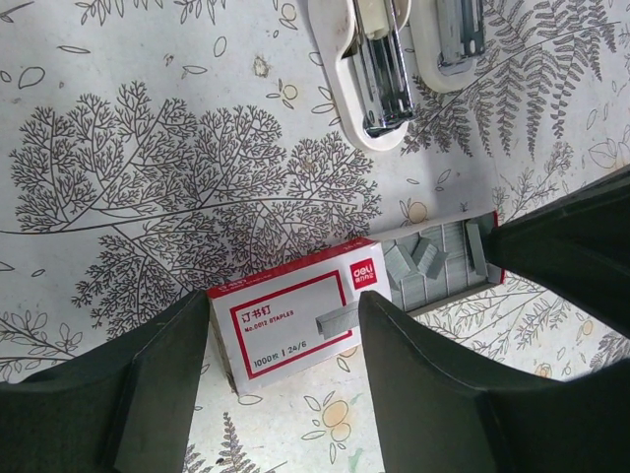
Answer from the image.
[request] What's the depth to the point at (470,385)?
[reply] Around 6.5 cm.
[request] Determine whether the point at (196,259) or the point at (619,123) is closer to the camera.
[reply] The point at (196,259).
[request] Tell me which of the point at (527,227) and the point at (72,198) is more distant from the lens.
[reply] The point at (527,227).
[request] How far is the point at (281,152) from me, looking through this camera?
[reply] Around 15.9 cm.
[request] How much distance separates the camera from the point at (180,170)?
[reply] Around 14.3 cm.
[request] Estimate the distance that separates the point at (281,152) and the point at (180,170).
[reply] Around 3.8 cm.
